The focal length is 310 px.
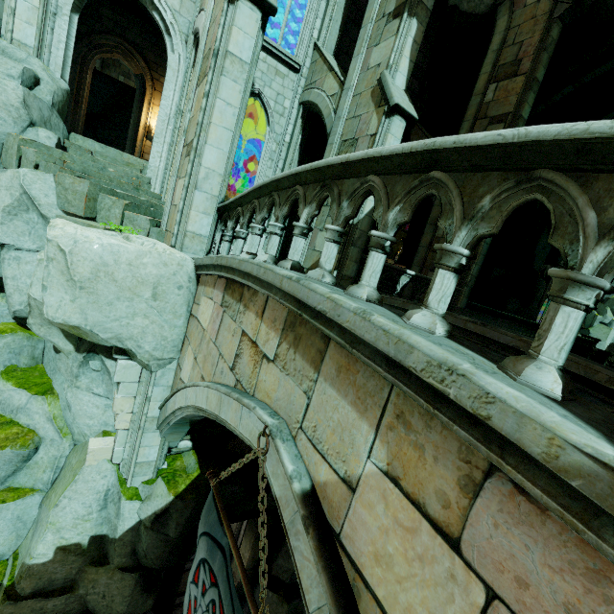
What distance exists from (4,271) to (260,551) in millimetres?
8930

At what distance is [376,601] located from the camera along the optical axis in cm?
184

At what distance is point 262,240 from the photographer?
12891 mm

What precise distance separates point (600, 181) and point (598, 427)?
112 cm

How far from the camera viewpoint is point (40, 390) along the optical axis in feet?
25.6

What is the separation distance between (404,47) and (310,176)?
7.19 m

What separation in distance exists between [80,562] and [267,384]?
25.7 feet

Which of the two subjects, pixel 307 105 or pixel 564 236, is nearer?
pixel 564 236

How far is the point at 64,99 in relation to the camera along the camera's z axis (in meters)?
8.91

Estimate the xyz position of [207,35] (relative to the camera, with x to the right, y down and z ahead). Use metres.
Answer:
(-2.31, -6.30, 7.14)

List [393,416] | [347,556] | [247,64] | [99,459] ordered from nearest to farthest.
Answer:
1. [393,416]
2. [347,556]
3. [247,64]
4. [99,459]

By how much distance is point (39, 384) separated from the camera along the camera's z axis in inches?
312

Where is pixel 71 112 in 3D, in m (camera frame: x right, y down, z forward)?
(-10.18, -8.39, 13.27)

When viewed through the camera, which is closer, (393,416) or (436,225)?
(393,416)

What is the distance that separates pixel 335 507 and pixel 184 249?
5574 mm

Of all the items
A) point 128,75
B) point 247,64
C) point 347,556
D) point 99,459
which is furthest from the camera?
point 128,75

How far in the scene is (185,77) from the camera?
10.1 meters

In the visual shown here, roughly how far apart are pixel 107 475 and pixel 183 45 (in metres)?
12.6

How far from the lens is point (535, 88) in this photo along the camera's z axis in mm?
10938

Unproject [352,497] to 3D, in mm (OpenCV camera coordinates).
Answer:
(314, 1313, 2117)

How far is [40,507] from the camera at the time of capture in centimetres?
750

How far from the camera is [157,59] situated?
46.4 ft
